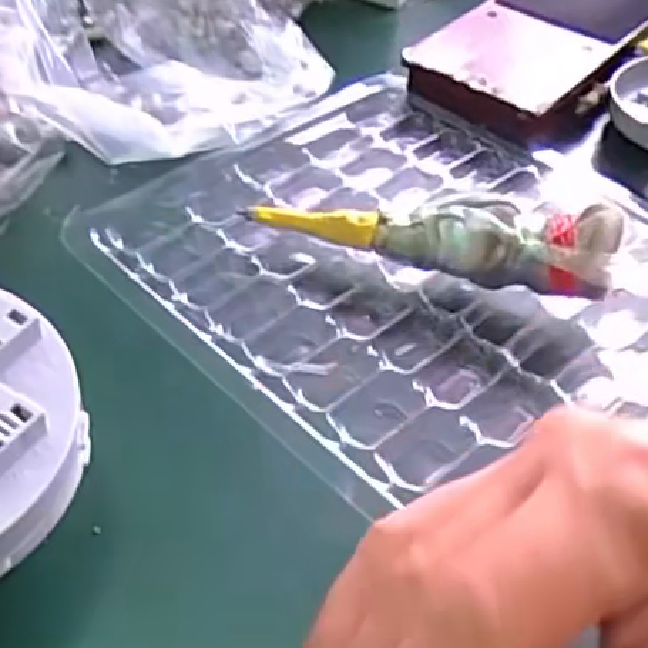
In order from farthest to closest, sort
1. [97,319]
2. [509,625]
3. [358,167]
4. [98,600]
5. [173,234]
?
[358,167] > [173,234] > [97,319] > [98,600] > [509,625]

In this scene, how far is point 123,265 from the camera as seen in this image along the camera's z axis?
0.360 m

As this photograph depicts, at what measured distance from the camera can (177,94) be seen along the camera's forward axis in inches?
17.45

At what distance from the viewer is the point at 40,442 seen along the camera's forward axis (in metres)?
0.251

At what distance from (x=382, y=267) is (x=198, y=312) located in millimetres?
77

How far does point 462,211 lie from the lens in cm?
34.7

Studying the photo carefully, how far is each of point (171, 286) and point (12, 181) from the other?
0.090 m

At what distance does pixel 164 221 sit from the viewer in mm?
385

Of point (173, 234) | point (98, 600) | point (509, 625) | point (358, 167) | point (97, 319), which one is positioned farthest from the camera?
point (358, 167)

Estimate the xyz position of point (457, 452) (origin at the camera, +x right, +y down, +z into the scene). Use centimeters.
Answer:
(4.6, 4.4, 30.6)

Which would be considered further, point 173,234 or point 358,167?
point 358,167

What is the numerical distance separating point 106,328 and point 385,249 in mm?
115

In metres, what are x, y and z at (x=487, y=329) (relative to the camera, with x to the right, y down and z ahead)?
(0.064, 0.002, 0.350)

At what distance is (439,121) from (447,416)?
0.186m

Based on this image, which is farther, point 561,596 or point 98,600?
point 98,600

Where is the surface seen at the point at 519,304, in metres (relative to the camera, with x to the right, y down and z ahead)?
(0.079, -0.008, 0.359)

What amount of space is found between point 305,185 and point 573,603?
0.275 meters

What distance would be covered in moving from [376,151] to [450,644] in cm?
30.5

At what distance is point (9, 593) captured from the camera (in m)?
0.268

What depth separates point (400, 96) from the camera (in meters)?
0.464

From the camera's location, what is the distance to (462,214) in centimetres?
34.7

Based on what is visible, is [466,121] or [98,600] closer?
[98,600]

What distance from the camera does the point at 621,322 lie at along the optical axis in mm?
353
